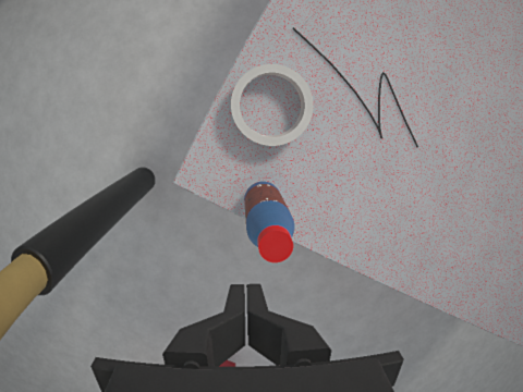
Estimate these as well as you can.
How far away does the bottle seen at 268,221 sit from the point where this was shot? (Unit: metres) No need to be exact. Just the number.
0.28
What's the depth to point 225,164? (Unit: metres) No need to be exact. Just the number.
0.39
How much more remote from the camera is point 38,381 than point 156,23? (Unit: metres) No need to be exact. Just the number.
0.39
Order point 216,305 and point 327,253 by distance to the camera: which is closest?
point 327,253
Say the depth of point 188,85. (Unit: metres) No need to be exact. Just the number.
0.96
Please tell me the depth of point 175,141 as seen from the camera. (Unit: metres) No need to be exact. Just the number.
1.01
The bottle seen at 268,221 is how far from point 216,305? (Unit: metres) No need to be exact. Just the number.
1.02
